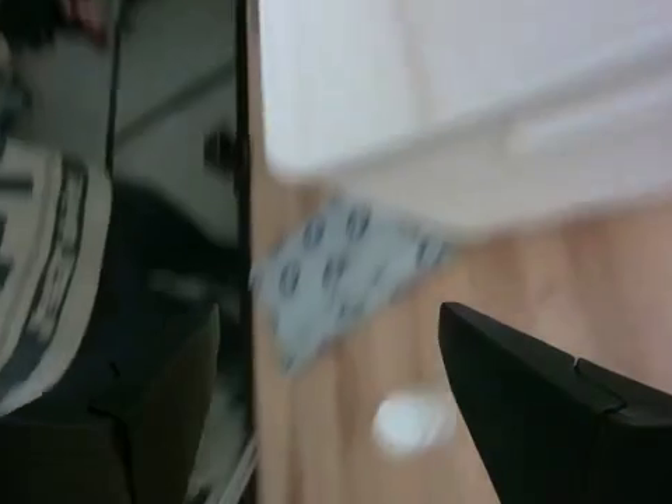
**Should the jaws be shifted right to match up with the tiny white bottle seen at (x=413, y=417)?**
yes

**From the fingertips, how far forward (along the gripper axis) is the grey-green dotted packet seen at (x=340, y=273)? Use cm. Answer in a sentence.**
Ignoring sideways offset, the grey-green dotted packet seen at (x=340, y=273) is ahead of the fingertips along the approach axis by 30.3 cm.

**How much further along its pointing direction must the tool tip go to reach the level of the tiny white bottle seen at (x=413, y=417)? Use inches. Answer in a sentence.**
The approach depth from the fingertips to the tiny white bottle seen at (x=413, y=417) is about 8.0 in.

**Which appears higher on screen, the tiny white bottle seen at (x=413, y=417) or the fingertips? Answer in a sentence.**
The fingertips are higher in the 2D image.

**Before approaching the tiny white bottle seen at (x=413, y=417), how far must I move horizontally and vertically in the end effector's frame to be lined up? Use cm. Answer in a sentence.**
The sideways and vertical offset from the gripper's axis to the tiny white bottle seen at (x=413, y=417) is 8.5 cm to the right and 20.2 cm down.

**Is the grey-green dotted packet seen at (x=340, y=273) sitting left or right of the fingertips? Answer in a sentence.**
Relative to my fingers, the grey-green dotted packet seen at (x=340, y=273) is on my right.

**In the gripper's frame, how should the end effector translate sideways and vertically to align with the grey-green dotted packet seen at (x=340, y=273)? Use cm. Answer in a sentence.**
The sideways and vertical offset from the gripper's axis to the grey-green dotted packet seen at (x=340, y=273) is 3.1 cm to the right and 11.6 cm down.

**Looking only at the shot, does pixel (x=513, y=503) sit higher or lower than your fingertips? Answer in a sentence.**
Pixel (x=513, y=503) is lower in the shot.

